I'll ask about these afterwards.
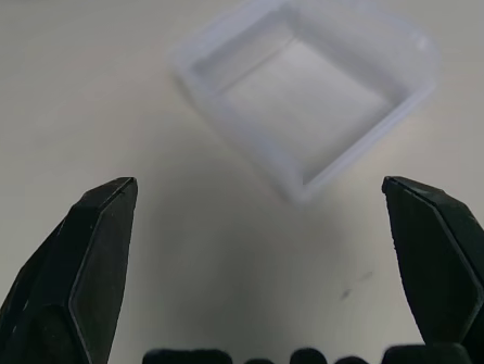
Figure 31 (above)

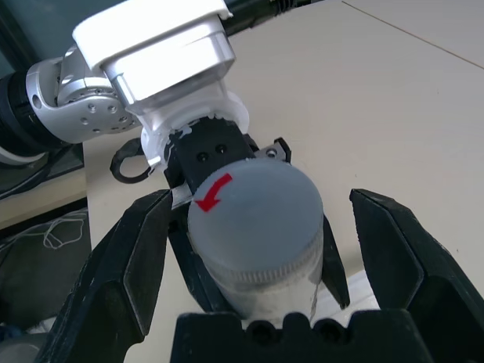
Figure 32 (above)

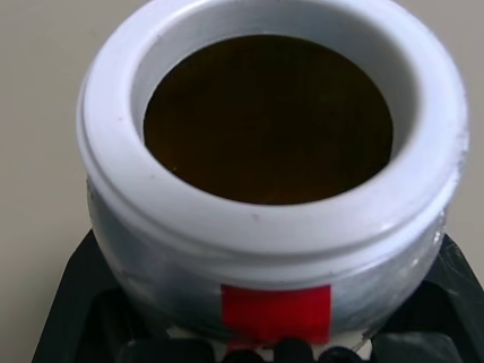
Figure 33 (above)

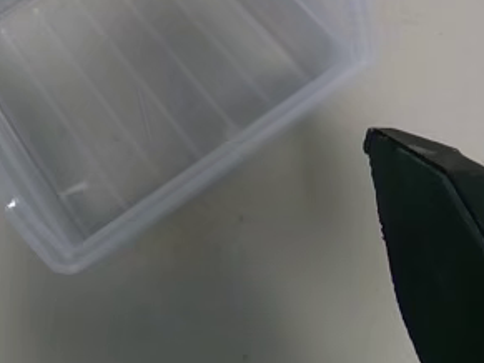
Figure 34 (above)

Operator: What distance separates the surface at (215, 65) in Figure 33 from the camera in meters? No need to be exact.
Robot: ~0.09 metres
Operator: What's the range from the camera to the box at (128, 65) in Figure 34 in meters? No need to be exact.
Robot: ~0.18 metres
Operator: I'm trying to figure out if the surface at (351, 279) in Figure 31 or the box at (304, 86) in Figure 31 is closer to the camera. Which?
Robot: The surface at (351, 279) in Figure 31
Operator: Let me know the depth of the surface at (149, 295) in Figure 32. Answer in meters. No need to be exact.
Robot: ~0.09 metres
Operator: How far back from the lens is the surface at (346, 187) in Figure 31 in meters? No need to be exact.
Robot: ~0.19 metres
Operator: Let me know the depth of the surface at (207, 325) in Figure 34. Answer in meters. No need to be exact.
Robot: ~0.16 metres
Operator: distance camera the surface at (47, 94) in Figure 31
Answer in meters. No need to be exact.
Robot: ~0.24 metres
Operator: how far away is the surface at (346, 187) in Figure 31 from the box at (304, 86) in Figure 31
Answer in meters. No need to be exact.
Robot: ~0.07 metres
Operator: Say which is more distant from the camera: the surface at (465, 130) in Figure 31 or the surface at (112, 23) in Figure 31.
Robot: The surface at (112, 23) in Figure 31
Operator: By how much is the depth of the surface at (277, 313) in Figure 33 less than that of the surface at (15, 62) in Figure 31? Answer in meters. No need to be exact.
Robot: 0.19 metres
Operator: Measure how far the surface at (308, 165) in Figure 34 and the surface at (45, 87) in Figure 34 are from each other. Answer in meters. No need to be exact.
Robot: ~0.07 metres
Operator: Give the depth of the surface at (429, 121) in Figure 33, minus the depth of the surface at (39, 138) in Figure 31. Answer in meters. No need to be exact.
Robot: -0.15 metres
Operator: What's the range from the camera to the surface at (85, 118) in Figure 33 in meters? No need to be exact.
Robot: ~0.07 metres
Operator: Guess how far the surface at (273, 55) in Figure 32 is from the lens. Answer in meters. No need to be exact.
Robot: ~0.54 metres
